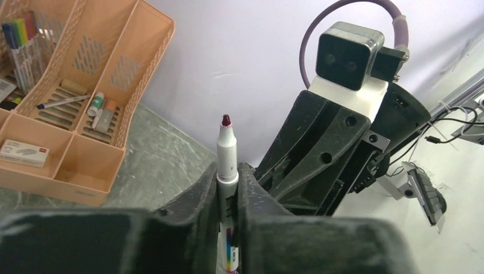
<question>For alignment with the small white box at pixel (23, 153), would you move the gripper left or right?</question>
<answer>Left.</answer>
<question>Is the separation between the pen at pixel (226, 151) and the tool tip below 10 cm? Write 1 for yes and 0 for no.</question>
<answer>1</answer>
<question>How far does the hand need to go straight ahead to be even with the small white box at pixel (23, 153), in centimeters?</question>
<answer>13.2 cm.</answer>
